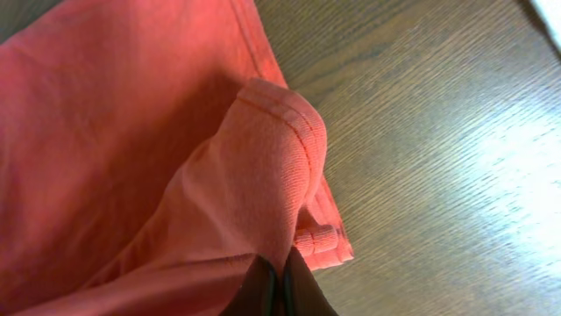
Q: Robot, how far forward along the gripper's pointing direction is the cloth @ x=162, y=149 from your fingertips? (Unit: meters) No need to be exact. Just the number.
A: 0.12
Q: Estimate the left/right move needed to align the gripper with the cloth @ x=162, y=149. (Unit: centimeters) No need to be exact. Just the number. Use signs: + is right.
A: -9
